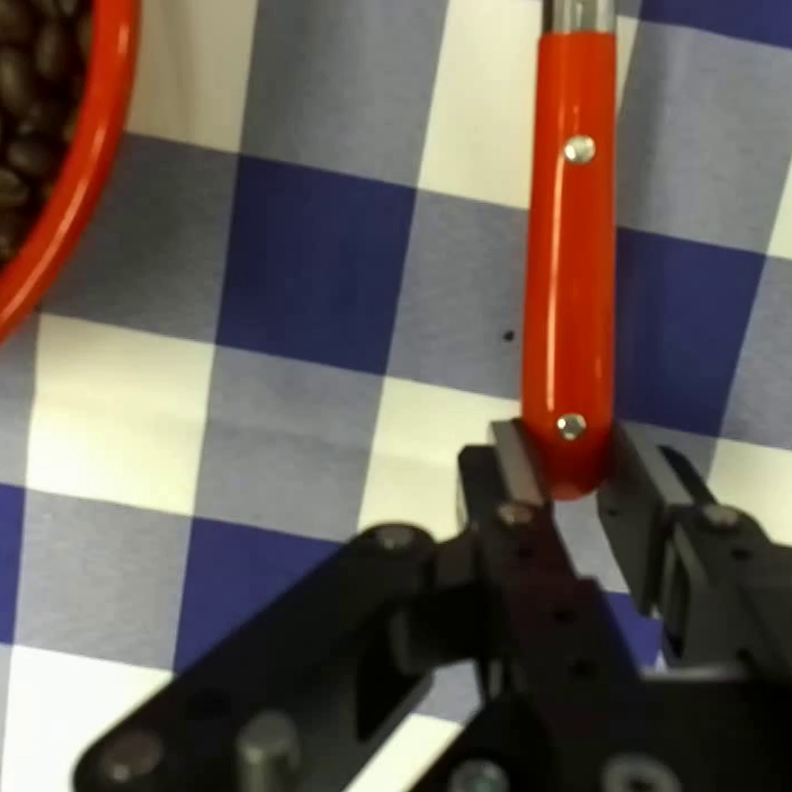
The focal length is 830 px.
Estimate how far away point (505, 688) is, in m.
0.10
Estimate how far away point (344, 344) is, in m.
0.19
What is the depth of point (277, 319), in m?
0.19
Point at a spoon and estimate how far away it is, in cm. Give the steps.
Position in the image: (569, 264)
Opposite edges: (529, 239), (615, 241)
Size in pixels = sqrt((615 - 529)^2 + (241 - 239)^2) = 86 px
Physical size: about 1.5 cm
Depth = focal length * physical size / size in pixels = 830 * 1.5 / 86 = 14.5 cm
